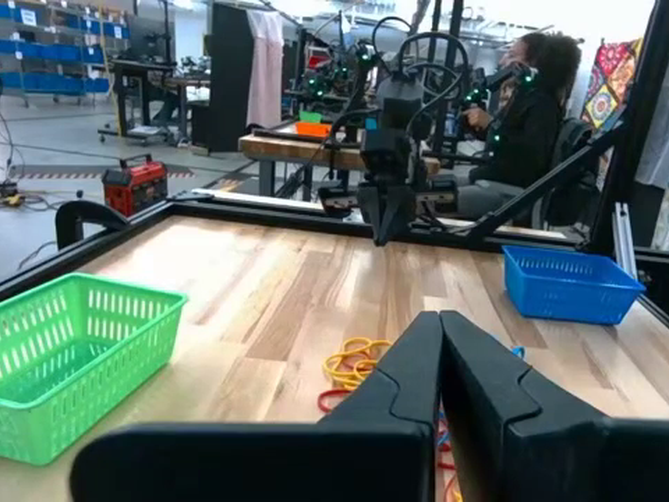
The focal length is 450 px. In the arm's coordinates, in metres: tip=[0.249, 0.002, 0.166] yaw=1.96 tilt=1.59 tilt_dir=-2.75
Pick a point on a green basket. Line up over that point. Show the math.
Green basket: pixel (62, 347)
Spot straight below the gripper: below the image
Gap right in the image ≈ -0.278 m
Gap up in the image ≈ 0.229 m
Image right, in the arm's axes = (cos(yaw), sin(yaw)) = (cos(1.96), sin(1.96)) = (-0.379, 0.925)
Image up, in the arm's axes = (-sin(yaw), cos(yaw)) = (-0.925, -0.379)
Move = gap right * image right + gap up * image up = -0.278 * (-0.379, 0.925) + 0.229 * (-0.925, -0.379) = (-0.106, -0.344) m
Goal = tip + move = (0.249, 0.002) + (-0.106, -0.344) = (0.143, -0.342) m
Length of the move = sqrt((-0.106)^2 + (-0.344)^2) = 0.360 m
Lined up before the move (within 0.02 m)? 0.360 >= 0.02, so no
